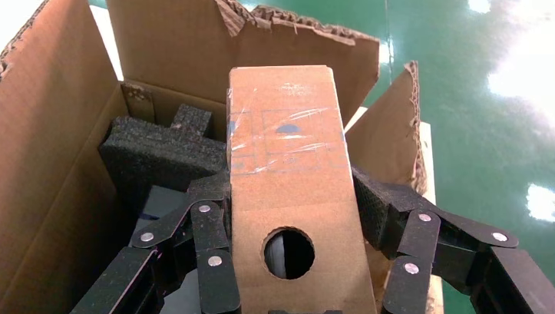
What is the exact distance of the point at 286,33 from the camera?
322 mm

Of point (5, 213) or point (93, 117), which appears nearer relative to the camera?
point (5, 213)

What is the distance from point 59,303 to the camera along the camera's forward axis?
1.216ft

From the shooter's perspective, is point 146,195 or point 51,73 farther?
point 146,195

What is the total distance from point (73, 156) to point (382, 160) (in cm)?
30.6

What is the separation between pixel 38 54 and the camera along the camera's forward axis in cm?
25.1

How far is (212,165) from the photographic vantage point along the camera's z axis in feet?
1.30

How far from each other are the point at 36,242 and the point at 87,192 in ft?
0.31

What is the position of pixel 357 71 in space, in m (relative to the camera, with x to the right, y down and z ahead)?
(0.082, -0.088, 0.347)

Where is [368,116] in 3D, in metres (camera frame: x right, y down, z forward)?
(0.101, -0.046, 0.380)

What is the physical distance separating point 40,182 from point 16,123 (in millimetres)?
66

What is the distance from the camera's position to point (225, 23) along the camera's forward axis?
323mm

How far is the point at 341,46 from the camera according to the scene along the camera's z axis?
0.32 m

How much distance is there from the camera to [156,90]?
0.42 meters

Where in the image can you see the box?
[288,196]

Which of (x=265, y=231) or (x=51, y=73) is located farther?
(x=51, y=73)

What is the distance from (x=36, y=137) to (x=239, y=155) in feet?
0.74

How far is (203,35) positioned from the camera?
339 mm
